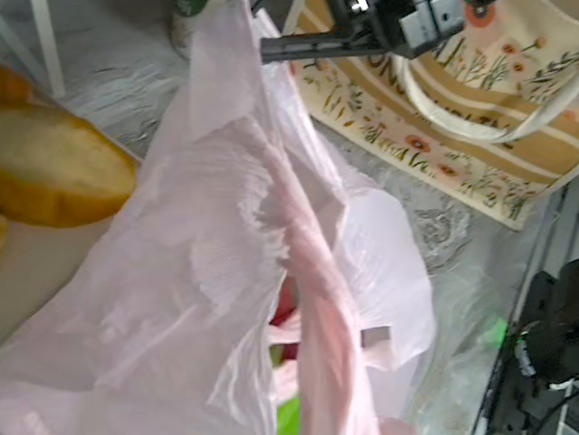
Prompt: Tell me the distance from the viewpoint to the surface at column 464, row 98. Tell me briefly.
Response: It's 499 millimetres away.

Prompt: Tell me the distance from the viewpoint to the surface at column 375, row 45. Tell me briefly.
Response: It's 253 millimetres away.

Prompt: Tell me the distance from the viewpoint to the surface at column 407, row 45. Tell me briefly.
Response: It's 232 millimetres away.

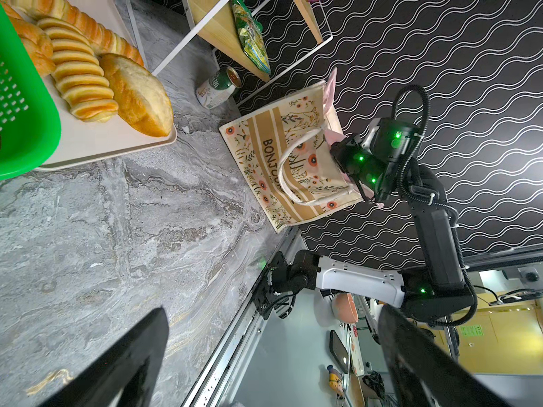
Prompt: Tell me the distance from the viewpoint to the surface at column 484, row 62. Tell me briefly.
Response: It's 539 millimetres away.

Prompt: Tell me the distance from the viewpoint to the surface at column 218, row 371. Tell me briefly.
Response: It's 441 millimetres away.

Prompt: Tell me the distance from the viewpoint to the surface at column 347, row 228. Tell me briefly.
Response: It's 840 millimetres away.

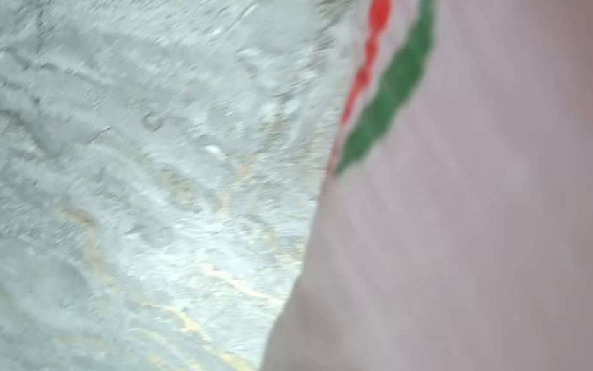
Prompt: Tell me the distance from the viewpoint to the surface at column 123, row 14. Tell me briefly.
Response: It's 319 millimetres away.

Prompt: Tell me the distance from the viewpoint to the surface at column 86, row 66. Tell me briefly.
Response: It's 331 millimetres away.

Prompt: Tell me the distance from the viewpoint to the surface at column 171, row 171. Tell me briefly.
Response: It's 328 millimetres away.

